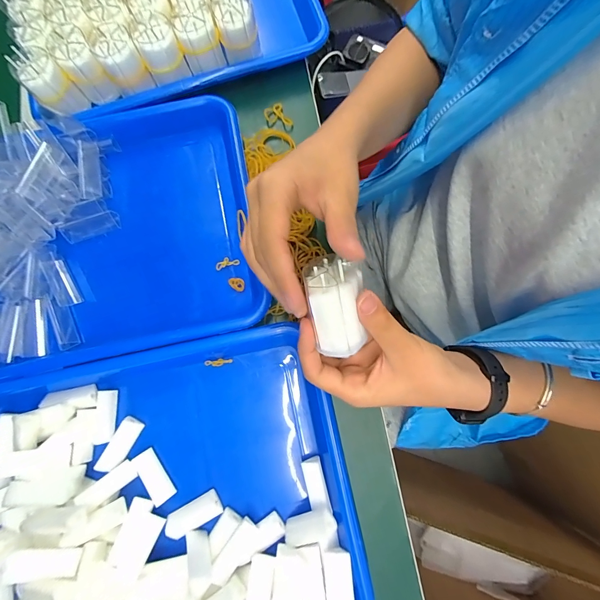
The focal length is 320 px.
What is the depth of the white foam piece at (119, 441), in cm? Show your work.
Opposite edges: (136, 419), (103, 472)
Real size ≈ 5.7 cm
Size in the image = √((136 − 103)² + (472 − 419)²) = 62 px
Depth = focal length × real size ÷ size in the image = 320 × 5.7 ÷ 62 = 29.4 cm
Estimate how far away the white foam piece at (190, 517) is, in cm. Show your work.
Opposite edges: (164, 532), (220, 499)
Real size ≈ 5.5 cm
Size in the image = √((220 − 164)² + (532 − 499)²) = 65 px
Depth = focal length × real size ÷ size in the image = 320 × 5.5 ÷ 65 = 27.1 cm
